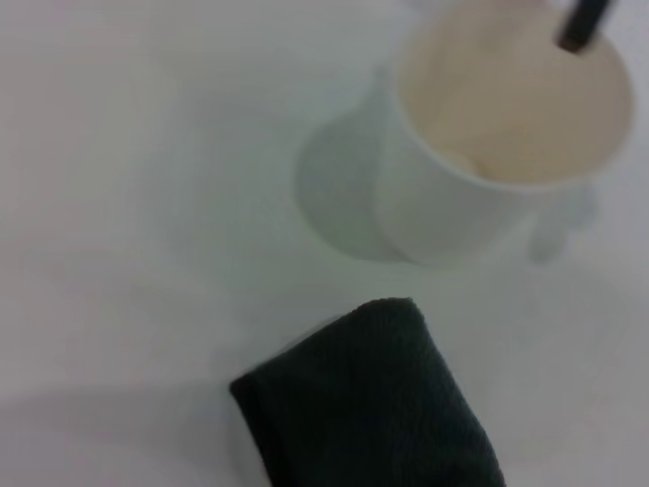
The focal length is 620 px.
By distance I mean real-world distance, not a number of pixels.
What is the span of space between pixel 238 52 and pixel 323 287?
4.47 inches

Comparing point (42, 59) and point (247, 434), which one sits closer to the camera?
point (247, 434)

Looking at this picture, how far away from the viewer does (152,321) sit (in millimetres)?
219

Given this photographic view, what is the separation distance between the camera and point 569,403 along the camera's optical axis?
22.3cm

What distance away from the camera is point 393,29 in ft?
0.932

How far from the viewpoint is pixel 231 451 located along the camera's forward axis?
0.205 m

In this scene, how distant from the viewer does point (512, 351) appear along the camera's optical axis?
0.229 m

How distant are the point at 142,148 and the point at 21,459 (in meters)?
0.119

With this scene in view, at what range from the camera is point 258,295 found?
227 mm

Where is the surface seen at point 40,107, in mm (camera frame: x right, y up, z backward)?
(-111, 56, -249)

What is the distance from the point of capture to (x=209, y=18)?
276mm

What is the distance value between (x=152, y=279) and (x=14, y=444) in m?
0.068

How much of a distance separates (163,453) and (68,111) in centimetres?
13.9

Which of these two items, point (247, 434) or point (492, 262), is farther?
point (492, 262)

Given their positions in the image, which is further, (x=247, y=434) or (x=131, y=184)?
(x=131, y=184)

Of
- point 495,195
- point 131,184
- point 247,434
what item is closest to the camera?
point 495,195

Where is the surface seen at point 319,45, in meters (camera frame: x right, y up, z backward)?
(0.001, 0.090, -0.276)

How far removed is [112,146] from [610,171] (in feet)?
0.677

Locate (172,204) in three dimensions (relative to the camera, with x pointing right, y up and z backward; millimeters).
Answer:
(-56, 16, -238)

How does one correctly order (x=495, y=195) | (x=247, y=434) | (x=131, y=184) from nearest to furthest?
(x=495, y=195), (x=247, y=434), (x=131, y=184)

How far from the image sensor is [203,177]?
0.244 m

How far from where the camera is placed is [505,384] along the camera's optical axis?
0.223 meters
